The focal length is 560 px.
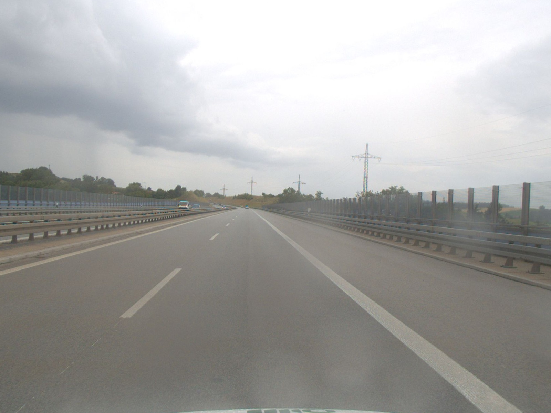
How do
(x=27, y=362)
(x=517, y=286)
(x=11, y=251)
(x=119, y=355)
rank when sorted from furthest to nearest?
(x=11, y=251), (x=517, y=286), (x=119, y=355), (x=27, y=362)

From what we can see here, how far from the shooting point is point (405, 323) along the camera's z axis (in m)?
7.40

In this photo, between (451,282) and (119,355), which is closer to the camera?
(119,355)

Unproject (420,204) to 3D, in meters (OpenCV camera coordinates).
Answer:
(6.76, -0.06, 26.11)

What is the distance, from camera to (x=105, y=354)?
221 inches

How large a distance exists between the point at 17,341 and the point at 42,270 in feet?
22.5

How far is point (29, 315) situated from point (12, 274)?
188 inches

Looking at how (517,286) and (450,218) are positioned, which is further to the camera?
(450,218)

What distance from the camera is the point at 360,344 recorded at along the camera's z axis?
6.17 m

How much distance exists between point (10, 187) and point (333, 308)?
49511 mm

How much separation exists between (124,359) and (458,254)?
14268 mm

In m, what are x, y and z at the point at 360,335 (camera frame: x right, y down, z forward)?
(1.00, 1.45, 6.62)

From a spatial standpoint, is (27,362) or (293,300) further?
(293,300)

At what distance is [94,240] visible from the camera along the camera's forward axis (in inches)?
852

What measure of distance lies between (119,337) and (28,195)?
176ft

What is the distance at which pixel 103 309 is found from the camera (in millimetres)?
7969

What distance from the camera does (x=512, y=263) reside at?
14.5 m

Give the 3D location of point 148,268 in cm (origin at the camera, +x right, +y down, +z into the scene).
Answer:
(-297, 140, 1299)

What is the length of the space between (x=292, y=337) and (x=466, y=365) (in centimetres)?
195

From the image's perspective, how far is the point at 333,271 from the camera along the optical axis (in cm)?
1321

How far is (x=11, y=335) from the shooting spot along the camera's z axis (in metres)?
6.30

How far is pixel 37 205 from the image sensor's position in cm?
5751

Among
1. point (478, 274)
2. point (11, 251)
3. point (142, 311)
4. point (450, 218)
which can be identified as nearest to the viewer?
point (142, 311)
